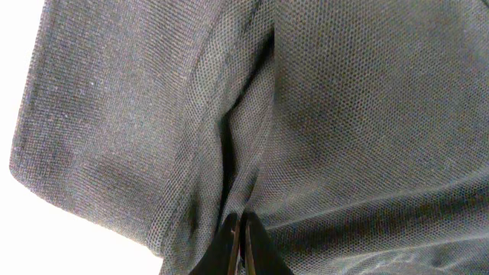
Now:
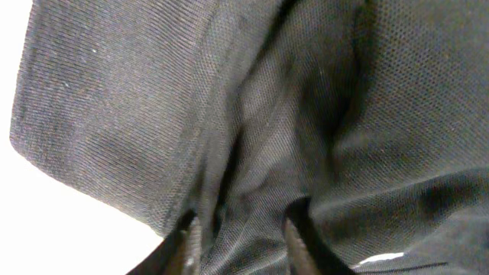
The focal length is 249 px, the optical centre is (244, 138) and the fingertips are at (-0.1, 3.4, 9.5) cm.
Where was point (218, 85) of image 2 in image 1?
[208, 114]
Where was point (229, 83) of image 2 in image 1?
[218, 113]
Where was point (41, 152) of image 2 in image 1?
[40, 179]
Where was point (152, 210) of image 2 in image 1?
[150, 230]
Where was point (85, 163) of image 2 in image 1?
[82, 188]
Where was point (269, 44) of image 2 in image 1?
[254, 77]
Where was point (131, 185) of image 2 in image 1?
[129, 207]
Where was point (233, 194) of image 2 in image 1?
[224, 215]
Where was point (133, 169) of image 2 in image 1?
[130, 192]
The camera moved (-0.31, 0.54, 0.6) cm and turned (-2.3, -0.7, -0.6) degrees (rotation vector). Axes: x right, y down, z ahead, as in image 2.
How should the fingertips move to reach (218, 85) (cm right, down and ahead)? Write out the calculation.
Same point in image 1: (208, 114)
Lens distortion: small
Without the rotation = (208, 114) rotated by (2.3, 0.7, 0.6) degrees = (211, 104)
Shift in y = 104 - 85 = 19 px
Pixels from centre = 104 - 138 = -34 px
Depth = (focal length * move down - pixels from centre * move ahead) / shift = (249 * 0.54 - (-34) * 0.6) / 19 = (134.46 - (-20.4)) / 19 = 154.86 / 19 = 8.2 cm
Right of the camera = (x - centre x) * depth / focal length = (218 - 244) * 8.2 / 249 = -0.9 cm
Down from the camera = (y - centre y) * depth / focal length = (85 - 138) * 8.2 / 249 = -1.7 cm
From the fingertips = (right, down, depth) - fingertips = (-0.9, -1.7, 8.2) - (-0.1, 3.4, 9.5) = (-0.8, -5.1, -1.3) cm
Is that point where the fingertips would close? no
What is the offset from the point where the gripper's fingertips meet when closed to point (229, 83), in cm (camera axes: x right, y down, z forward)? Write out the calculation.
Same point in image 1: (218, 113)
Lens distortion: small
Without the rotation = (218, 113) rotated by (2.3, 0.7, 0.6) degrees = (221, 103)
Shift in y = 103 - 83 = 20 px
Pixels from centre = 103 - 138 = -35 px
Depth = (focal length * move down - pixels from centre * move ahead) / shift = (249 * 0.54 - (-35) * 0.6) / 20 = (134.46 - (-21)) / 20 = 155.46 / 20 = 7.8 cm
Right of the camera = (x - centre x) * depth / focal length = (229 - 244) * 7.8 / 249 = -0.5 cm
Down from the camera = (y - centre y) * depth / focal length = (83 - 138) * 7.8 / 249 = -1.7 cm
From the fingertips = (right, down, depth) - fingertips = (-0.5, -1.7, 7.8) - (-0.1, 3.4, 9.5) = (-0.4, -5.1, -1.7) cm
Is that point where the fingertips would close? no
